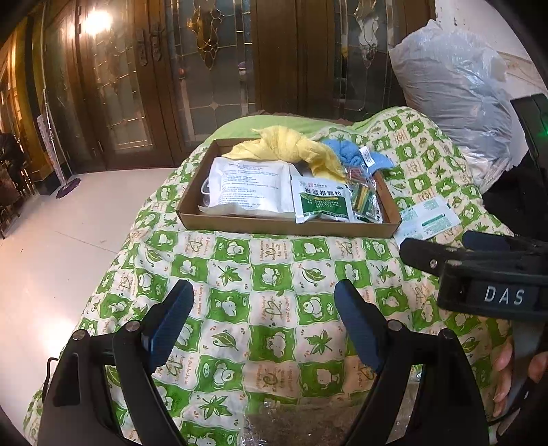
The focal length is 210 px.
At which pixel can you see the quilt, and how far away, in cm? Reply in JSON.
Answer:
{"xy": [274, 274], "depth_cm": 22.9}

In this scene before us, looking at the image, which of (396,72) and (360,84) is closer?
(396,72)

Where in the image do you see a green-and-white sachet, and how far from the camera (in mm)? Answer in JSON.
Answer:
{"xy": [324, 202], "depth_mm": 262}

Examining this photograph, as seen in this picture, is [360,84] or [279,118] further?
[360,84]

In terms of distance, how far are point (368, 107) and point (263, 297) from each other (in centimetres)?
112.1

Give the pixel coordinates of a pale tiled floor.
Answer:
(68, 240)

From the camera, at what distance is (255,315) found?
198mm

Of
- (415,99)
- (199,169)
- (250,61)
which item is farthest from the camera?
(250,61)

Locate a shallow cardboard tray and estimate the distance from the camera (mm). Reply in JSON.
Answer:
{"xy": [274, 228], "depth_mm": 266}

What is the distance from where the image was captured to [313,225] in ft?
0.841

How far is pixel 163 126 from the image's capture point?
1.188m

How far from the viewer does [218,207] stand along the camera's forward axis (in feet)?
0.852

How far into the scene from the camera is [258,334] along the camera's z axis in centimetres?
18.4

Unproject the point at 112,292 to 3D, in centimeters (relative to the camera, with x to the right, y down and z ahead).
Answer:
(-18.5, 8.1, 19.8)

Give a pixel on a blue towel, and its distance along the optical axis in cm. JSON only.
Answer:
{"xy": [356, 153], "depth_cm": 32.4}

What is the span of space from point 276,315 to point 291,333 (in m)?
0.025

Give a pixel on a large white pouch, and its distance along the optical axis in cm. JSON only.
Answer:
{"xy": [249, 185], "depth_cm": 26.6}

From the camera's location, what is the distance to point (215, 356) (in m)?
0.164

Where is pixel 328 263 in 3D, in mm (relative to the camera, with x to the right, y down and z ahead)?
(75, 44, 235)

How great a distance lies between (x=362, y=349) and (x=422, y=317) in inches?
7.20

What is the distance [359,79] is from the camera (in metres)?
0.801

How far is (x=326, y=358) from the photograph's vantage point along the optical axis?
0.164 metres

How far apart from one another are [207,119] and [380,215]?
1.183 metres
